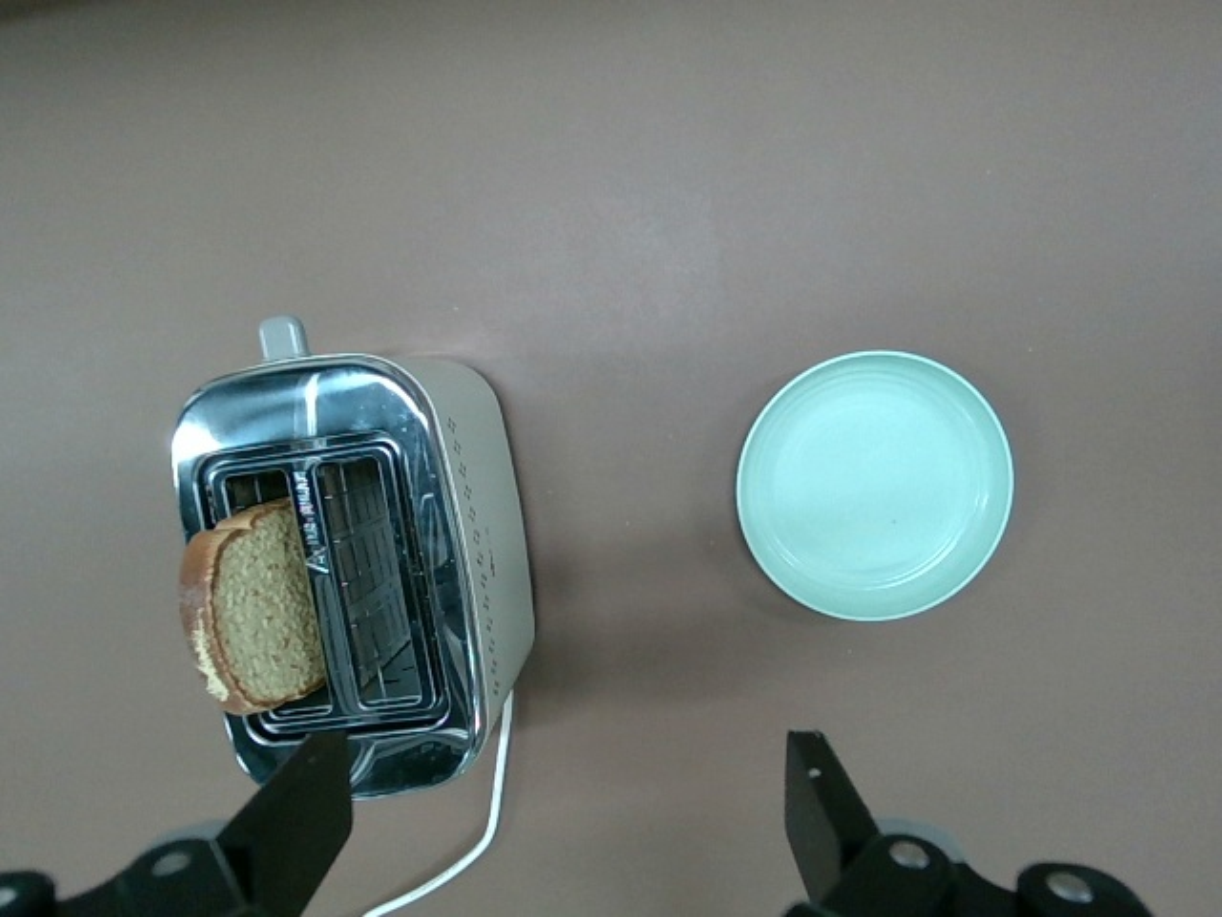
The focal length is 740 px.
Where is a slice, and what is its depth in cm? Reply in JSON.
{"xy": [258, 610], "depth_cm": 38.6}
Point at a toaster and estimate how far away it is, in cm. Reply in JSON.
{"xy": [468, 554], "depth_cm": 41.2}
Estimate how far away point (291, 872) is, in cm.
12.4
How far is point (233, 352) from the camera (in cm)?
57.3
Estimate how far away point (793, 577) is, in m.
0.557
